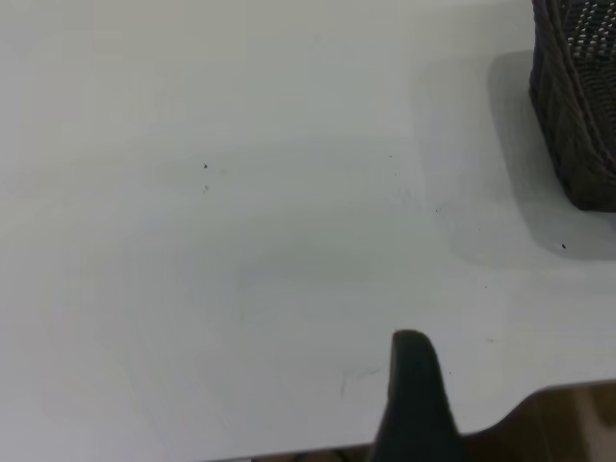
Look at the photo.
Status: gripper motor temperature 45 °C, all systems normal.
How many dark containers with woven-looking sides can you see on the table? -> There is one, partly cut off at the right edge.
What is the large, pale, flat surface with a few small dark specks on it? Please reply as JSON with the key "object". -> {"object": "tabletop"}
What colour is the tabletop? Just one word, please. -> White
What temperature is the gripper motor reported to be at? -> The gripper motor is reported to be at 45 °C.
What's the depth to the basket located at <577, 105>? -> 417 mm
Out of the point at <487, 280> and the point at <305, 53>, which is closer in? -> The point at <487, 280>
